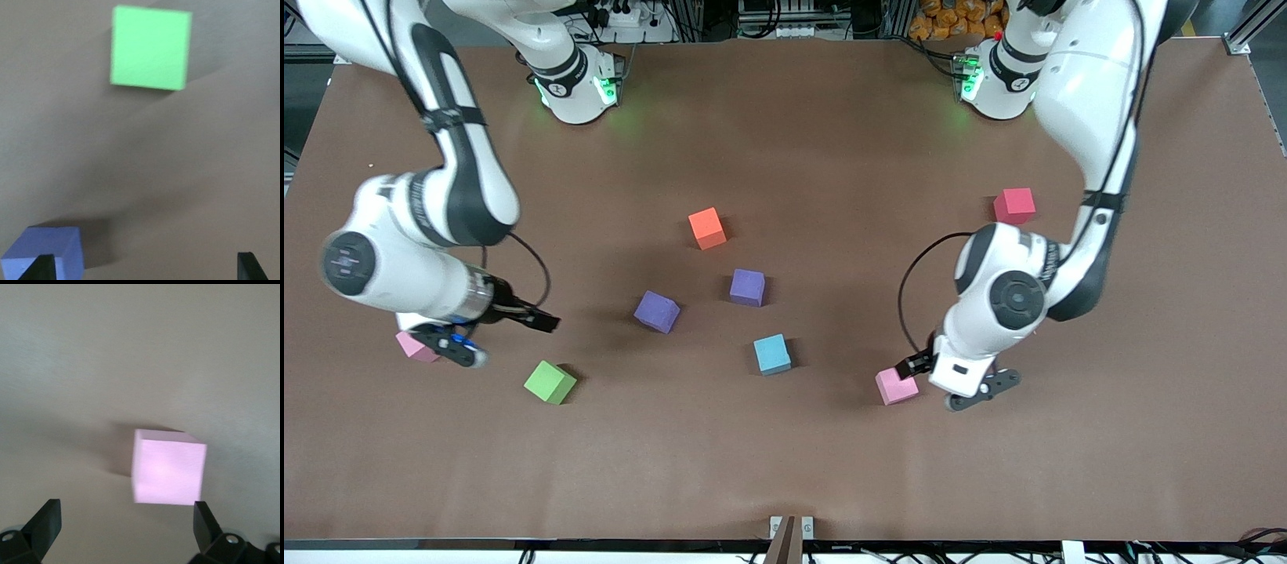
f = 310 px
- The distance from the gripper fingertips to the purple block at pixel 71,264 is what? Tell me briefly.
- approx 191 mm
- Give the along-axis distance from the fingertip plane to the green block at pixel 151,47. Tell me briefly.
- Roughly 96 mm.
